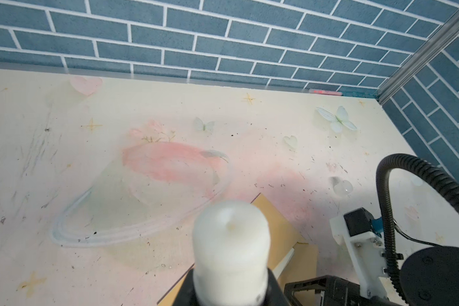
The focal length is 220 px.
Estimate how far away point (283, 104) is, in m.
0.552
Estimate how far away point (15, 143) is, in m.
0.326
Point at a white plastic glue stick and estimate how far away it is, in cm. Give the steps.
Pixel: (230, 232)
Edges: (195, 264), (266, 264)
Apparent span = 266 - 195 = 71 px
True span ≈ 2.1 cm
Distance = focal length × true span / apparent span = 220 × 2.1 / 71 = 6.5 cm
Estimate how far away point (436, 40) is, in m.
0.585
